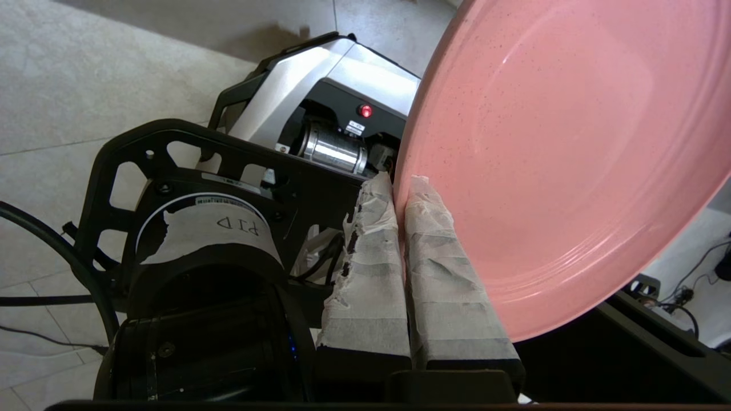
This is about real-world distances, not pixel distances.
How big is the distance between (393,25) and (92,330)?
123.4 centimetres

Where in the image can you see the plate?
(559, 160)

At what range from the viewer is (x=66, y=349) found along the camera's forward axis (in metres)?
1.082

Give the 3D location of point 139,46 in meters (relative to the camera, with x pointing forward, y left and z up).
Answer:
(0.825, 0.513, 0.369)

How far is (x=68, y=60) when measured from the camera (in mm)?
790

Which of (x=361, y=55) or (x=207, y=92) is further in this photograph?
(x=207, y=92)

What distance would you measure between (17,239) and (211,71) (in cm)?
63.5

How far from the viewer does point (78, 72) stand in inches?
31.78

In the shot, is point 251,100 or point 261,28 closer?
point 251,100

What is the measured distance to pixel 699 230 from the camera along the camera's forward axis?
2.229m

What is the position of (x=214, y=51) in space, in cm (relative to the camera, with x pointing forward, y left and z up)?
(88.3, 36.5, 38.2)

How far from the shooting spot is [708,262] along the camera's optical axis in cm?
251.0

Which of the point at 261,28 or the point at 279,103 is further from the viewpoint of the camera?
the point at 261,28

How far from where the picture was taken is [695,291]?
2.615m

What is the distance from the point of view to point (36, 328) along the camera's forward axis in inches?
40.16

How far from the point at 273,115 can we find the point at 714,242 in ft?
9.742

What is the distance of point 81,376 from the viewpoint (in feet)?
3.730

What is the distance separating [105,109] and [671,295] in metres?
3.342
